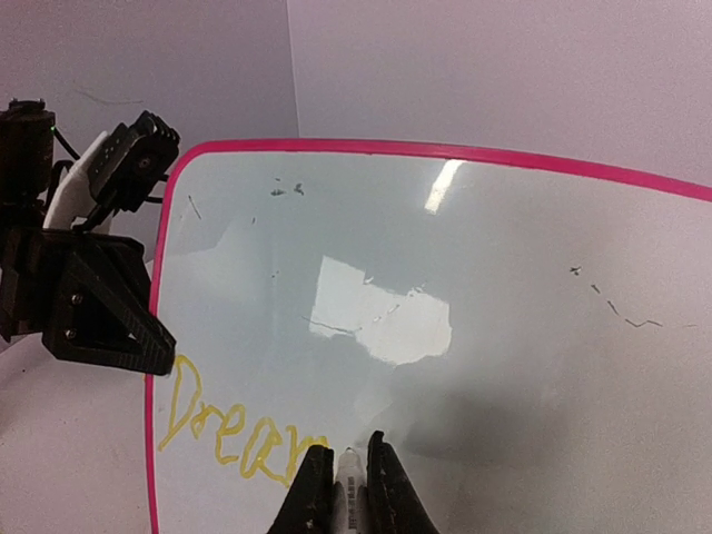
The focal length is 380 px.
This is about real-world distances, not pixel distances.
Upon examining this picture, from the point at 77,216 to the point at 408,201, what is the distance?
0.194m

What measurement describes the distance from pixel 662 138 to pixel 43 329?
628 millimetres

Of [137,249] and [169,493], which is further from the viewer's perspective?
[137,249]

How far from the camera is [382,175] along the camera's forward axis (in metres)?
0.146

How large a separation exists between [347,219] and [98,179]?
142 millimetres

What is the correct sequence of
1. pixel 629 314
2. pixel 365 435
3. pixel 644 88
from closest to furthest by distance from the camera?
pixel 629 314, pixel 365 435, pixel 644 88

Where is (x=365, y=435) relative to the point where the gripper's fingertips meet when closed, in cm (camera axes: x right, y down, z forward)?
(0.5, 1.5, 4.9)

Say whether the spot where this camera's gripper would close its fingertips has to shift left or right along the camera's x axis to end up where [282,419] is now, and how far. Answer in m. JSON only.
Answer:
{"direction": "left", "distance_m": 0.031}

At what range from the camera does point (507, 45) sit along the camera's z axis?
432mm

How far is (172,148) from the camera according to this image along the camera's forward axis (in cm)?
19.4

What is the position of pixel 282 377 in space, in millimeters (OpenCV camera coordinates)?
(-28, 46, 156)

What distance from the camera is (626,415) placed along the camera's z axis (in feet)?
0.361

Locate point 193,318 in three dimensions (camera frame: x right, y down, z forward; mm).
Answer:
(-74, 24, 173)

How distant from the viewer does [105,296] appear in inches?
6.72

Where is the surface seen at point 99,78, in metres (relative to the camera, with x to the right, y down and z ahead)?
(-0.373, -0.284, 0.443)

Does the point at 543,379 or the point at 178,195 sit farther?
the point at 178,195

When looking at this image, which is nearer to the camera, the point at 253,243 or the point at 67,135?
the point at 253,243

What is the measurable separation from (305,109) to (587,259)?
2.423 ft

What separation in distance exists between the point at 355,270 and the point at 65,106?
0.547 metres

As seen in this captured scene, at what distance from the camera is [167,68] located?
52.4 cm

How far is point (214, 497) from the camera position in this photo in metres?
0.165

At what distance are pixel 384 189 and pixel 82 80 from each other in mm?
547

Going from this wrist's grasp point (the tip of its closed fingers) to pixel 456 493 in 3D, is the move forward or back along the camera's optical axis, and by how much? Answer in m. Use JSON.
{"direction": "forward", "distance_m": 0.034}

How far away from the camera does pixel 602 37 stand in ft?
1.118

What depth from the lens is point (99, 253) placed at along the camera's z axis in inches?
7.23

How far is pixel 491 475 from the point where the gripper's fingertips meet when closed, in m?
0.067

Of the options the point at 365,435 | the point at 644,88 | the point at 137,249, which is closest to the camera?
the point at 365,435
